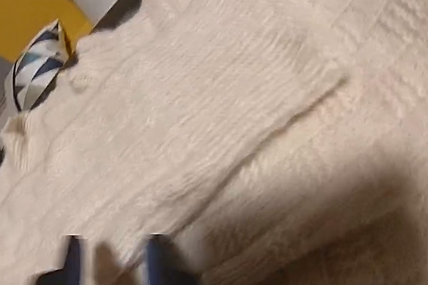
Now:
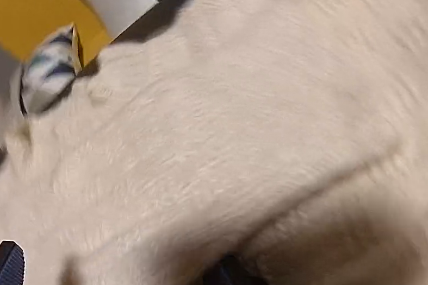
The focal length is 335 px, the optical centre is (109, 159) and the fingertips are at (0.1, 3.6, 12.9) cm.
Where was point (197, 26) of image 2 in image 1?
[158, 5]
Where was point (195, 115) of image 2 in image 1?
[161, 82]
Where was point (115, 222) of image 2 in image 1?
[104, 190]
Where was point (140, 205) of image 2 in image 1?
[123, 170]
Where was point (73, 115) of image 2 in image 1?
[59, 103]
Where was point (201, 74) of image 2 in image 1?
[163, 45]
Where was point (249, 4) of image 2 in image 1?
out of view
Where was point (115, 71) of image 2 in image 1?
[92, 58]
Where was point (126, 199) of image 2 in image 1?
[110, 168]
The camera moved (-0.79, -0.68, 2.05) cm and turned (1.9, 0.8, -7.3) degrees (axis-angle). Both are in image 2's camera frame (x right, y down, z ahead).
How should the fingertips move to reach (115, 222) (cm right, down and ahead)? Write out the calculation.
Match in image 1: (104, 190)
Lens distortion: small
Corrected for the turn = (104, 190) rotated by (-1.9, -0.8, 7.3) degrees = (95, 200)
Parallax in y = 200 − 222 = -22 px
Pixels from centre = 200 − 159 = 41 px
Depth = (focal length × move down − pixels from centre × move ahead) / parallax = (335 × (-0.68) − 41 × 2.05) / (-22) = (-227.8 − 84.05) / (-22) = -311.85 / (-22) = 14.2 cm
Right of the camera = (x − centre x) × depth / focal length = (115 − 109) × 14.2 / 335 = 0.3 cm
Down from the camera = (y − centre y) × depth / focal length = (222 − 159) × 14.2 / 335 = 2.7 cm
Offset = (right, down, depth) − fingertips = (0.3, 2.7, 14.2) − (0.1, 3.6, 12.9) = (0.2, -0.9, 1.3) cm
If I closed now, would that point be between the fingertips? maybe
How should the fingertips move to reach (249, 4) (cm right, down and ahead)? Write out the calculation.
Match in image 1: out of view, so can't triangulate
Depth by eye ≈ 14.7 cm
Right of the camera ≈ 7.2 cm
Down from the camera ≈ -8.0 cm
Offset = (right, down, depth) − fingertips = (7.2, -8.0, 14.7) − (0.1, 3.6, 12.9) = (7.1, -11.6, 1.8) cm
If I closed now, would that point be between the fingertips? no
